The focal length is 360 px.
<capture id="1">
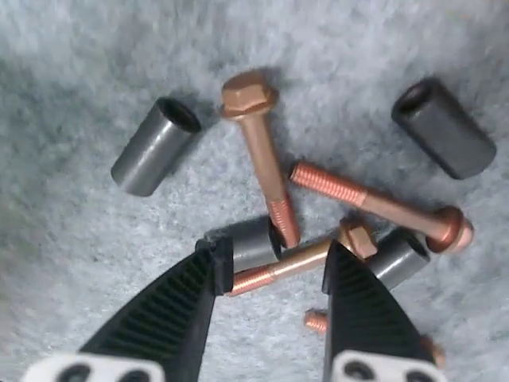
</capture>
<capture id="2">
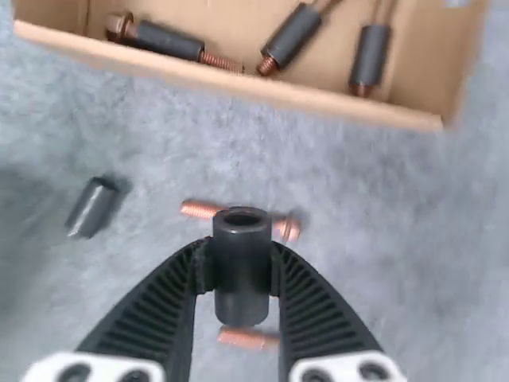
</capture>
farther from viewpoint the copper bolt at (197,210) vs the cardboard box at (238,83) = the copper bolt
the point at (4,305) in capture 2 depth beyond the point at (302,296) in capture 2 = 5.1 in
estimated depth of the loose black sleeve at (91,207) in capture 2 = 8.2 in
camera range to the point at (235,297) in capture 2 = 4.6 in
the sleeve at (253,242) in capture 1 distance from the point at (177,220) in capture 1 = 1.5 in
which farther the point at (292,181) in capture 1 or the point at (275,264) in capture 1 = the point at (275,264) in capture 1
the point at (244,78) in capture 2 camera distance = 5.9 in
